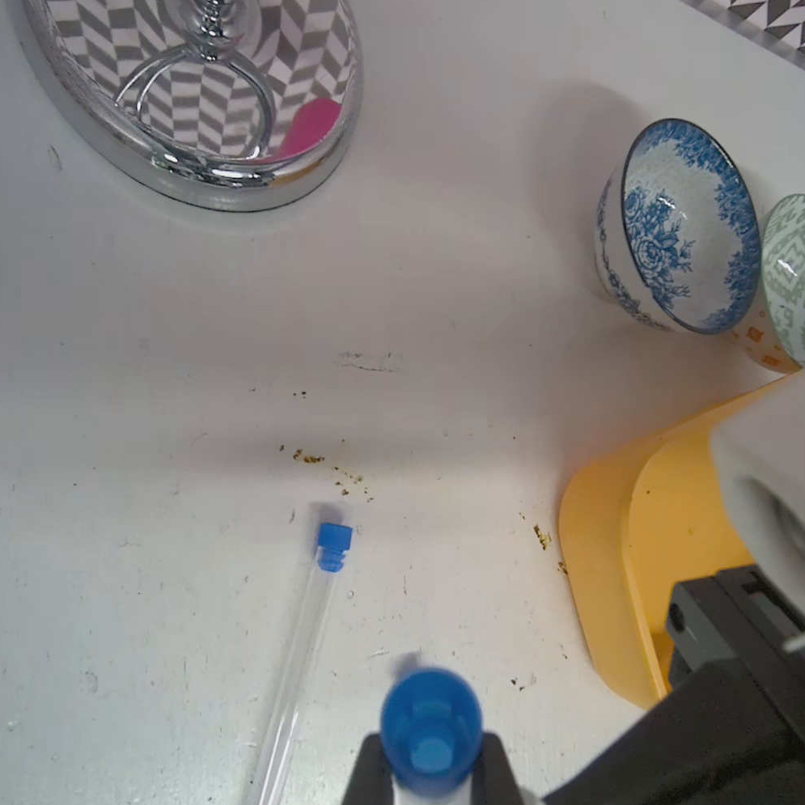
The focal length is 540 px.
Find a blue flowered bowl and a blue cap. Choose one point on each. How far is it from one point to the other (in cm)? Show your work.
Blue flowered bowl: pixel (684, 275), depth: about 37.9 cm
Blue cap: pixel (430, 717), depth: about 8.8 cm
Gap in the image plane: about 24.5 cm
Depth gap = 37.9 - 8.8 = 29.1 cm
Total distance = sqrt(gap in the image plane^2 + depth gap^2) = sqrt(24.5^2 + 29.1^2) = 38.0 cm
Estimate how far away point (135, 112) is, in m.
0.237
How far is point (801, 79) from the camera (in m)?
0.523
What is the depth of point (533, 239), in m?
0.351
